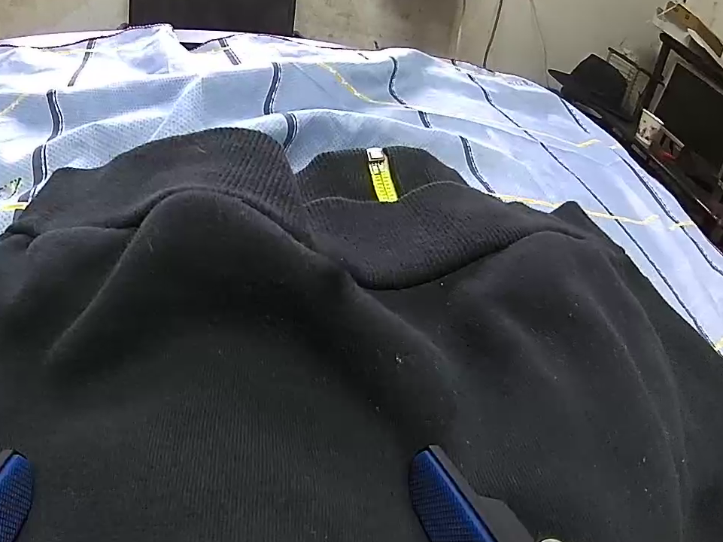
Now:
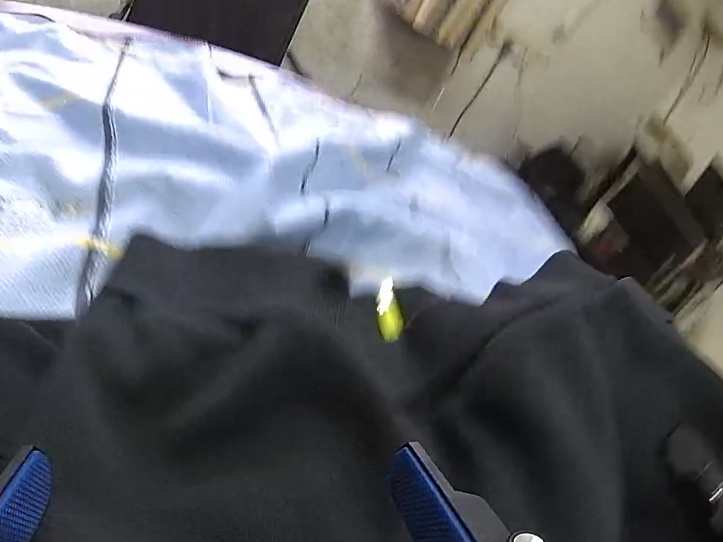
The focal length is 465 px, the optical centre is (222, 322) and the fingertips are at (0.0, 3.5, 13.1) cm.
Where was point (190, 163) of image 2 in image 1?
[127, 112]
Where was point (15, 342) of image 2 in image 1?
out of view
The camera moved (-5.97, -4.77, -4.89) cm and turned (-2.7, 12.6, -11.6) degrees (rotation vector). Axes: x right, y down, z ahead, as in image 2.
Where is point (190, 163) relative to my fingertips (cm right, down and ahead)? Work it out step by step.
Match in image 1: (127, 112)
Lens distortion: large, but it mostly cancels out here
With the camera's turn undone = (127, 112) rotated by (2.7, -12.6, 11.6) degrees = (63, 44)
Parallax in x = 63 - 190 = -127 px
Pixels from centre = 63 - 222 = -159 px
Depth = (focal length · move right - pixels from centre · move ahead) / parallax = (465 · (-5.97) - (-159) · (-4.89)) / (-127) = (-2776.05 - 777.51) / (-127) = -3553.56 / (-127) = 28.0 cm
Right of the camera ≈ -2.0 cm
Down from the camera ≈ -10.0 cm
From the fingertips = (right, down, depth) - fingertips = (-2.0, -10.0, 28.0) - (0.0, 3.5, 13.1) = (-2.0, -13.5, 14.9) cm
Between the fingers? no
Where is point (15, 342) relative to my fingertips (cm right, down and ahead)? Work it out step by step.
Match in image 1: out of view, so can't triangulate
Estimated depth ≈ 16.9 cm
Right of the camera ≈ -8.1 cm
Down from the camera ≈ 0.7 cm
From the fingertips = (right, down, depth) - fingertips = (-8.1, 0.7, 16.9) - (0.0, 3.5, 13.1) = (-8.1, -2.8, 3.8) cm
Between the fingers? no
